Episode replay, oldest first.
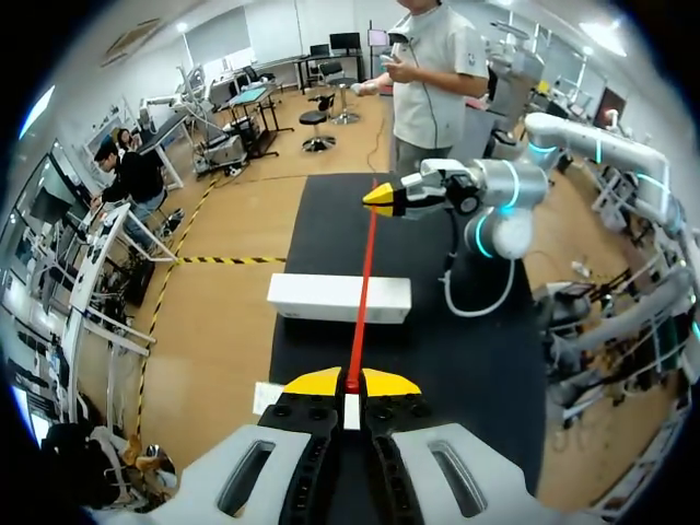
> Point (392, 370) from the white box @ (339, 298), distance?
19.7 cm
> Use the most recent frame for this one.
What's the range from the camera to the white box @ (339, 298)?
42.9 cm
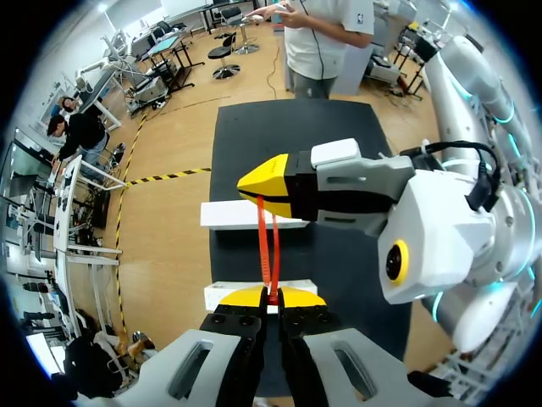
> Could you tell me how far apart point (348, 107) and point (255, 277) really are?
76.0 cm
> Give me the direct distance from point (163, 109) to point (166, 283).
201.7 cm
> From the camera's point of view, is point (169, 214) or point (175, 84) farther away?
Point (175, 84)
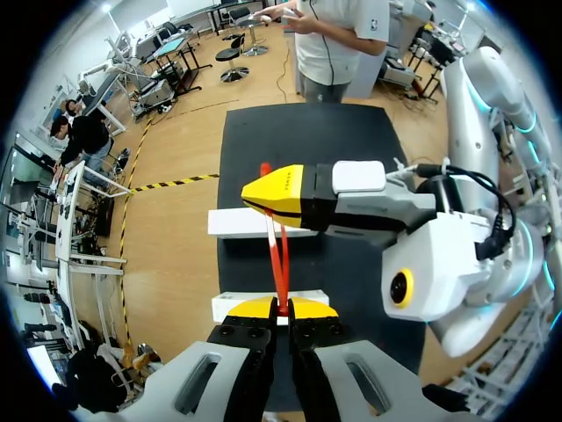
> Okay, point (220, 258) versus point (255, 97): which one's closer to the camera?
Point (220, 258)
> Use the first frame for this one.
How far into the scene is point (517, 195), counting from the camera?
34.9 cm
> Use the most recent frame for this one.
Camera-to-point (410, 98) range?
163.3 cm
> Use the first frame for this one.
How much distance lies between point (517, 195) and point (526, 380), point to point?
43.6 cm
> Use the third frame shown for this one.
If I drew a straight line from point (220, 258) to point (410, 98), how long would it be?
271.4 cm
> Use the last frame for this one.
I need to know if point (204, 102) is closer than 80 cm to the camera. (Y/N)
N
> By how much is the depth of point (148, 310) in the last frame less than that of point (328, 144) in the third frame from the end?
98.0 cm
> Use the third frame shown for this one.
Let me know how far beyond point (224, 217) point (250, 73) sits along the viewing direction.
133.4 cm
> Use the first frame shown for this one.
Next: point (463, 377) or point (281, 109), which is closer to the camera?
Point (463, 377)
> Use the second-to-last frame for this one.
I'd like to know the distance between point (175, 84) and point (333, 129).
236.8 cm
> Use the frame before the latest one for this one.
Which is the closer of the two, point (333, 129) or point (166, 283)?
Point (333, 129)
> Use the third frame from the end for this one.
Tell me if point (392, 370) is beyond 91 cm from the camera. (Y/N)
N
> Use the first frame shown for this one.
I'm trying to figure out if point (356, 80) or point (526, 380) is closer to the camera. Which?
Point (526, 380)
